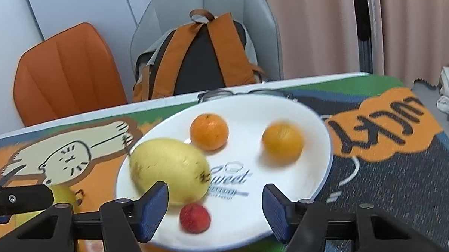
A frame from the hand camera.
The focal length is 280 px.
How far is the small red fruit at pixel column 194, row 216 located from the white plate at pixel column 242, row 172? Roughly is fine.
Answer:
~8 centimetres
Does a 1 centimetre opening suffice to grasp the small red fruit at pixel column 194, row 216 across its width?
Answer:
no
closer to camera: the white plate at pixel column 242, row 172 or the small red fruit at pixel column 194, row 216?
Answer:
the small red fruit
